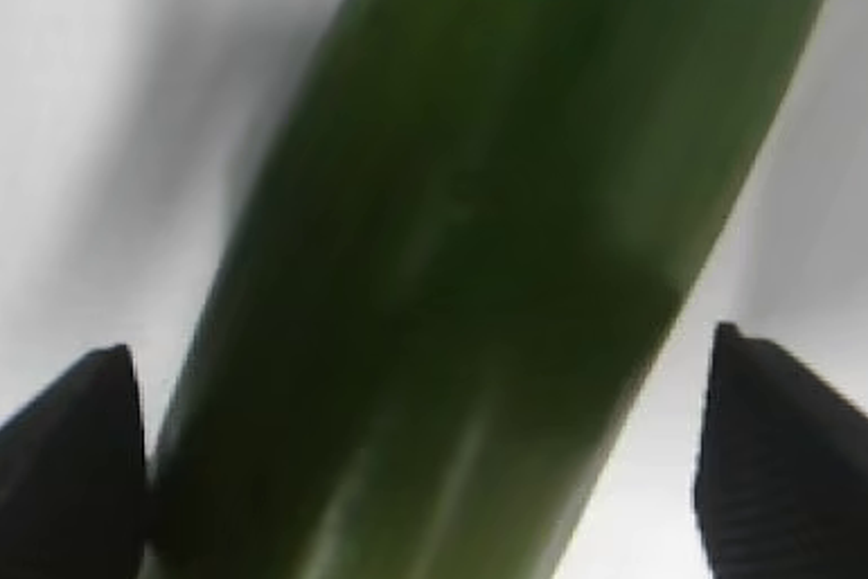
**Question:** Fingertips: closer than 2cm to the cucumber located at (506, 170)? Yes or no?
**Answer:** no

